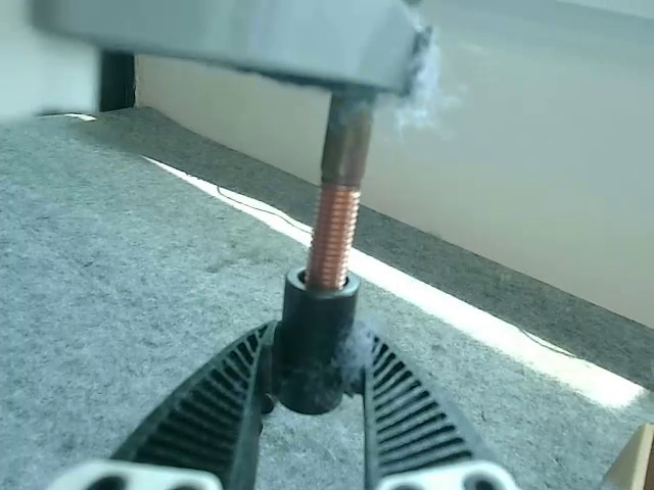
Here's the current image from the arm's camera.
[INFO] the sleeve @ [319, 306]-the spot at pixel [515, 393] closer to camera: sleeve @ [319, 306]
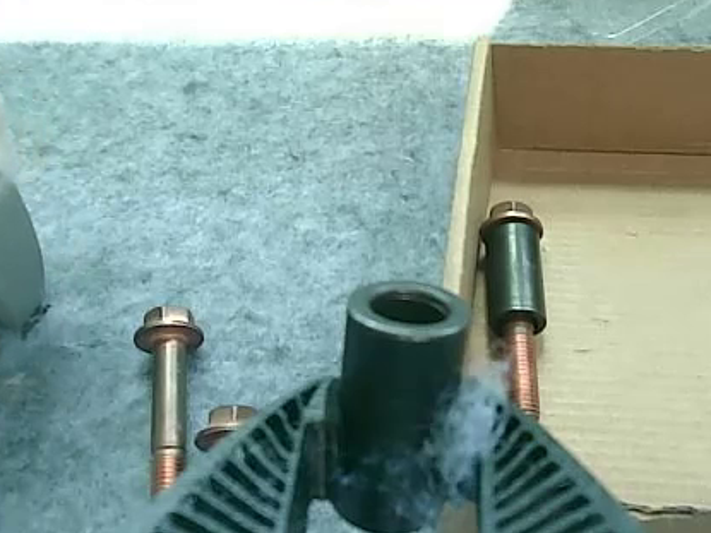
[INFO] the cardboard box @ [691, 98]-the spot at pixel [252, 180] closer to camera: cardboard box @ [691, 98]
